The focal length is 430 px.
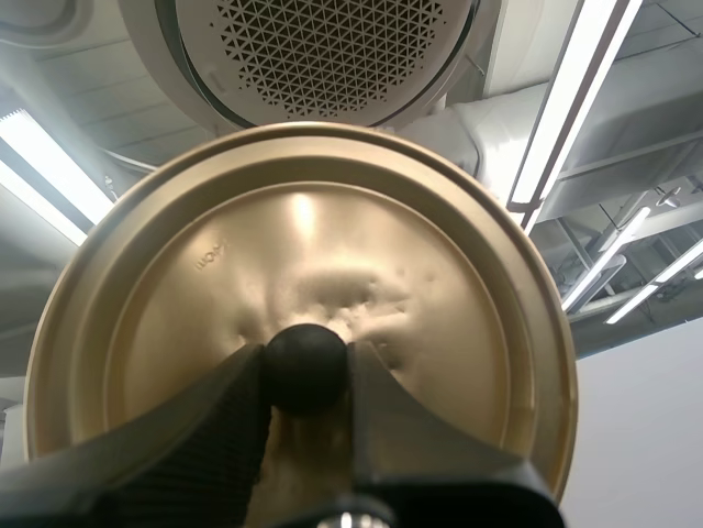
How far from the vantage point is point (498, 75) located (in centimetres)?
196.0

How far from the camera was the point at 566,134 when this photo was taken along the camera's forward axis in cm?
166.3

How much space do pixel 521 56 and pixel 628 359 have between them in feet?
6.06

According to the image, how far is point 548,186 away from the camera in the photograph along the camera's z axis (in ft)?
6.20

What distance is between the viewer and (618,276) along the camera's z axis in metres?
3.76

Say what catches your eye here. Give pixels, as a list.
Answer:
- lid [439,319]

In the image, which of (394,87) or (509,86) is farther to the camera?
(509,86)

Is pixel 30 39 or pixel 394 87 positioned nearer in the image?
pixel 394 87

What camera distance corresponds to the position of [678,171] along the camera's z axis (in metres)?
2.31

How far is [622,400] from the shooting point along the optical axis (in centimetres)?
44.7

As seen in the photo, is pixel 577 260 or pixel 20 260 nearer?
pixel 20 260

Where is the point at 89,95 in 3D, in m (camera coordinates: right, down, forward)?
(-1.268, -0.788, 1.987)

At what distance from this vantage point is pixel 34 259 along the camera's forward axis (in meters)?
2.19

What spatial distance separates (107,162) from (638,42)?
2611 mm

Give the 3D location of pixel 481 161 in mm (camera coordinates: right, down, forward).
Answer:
(536, -446, 1870)

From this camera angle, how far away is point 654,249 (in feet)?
12.42

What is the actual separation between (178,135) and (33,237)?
0.86 m

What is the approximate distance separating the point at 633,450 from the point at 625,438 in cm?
1.3
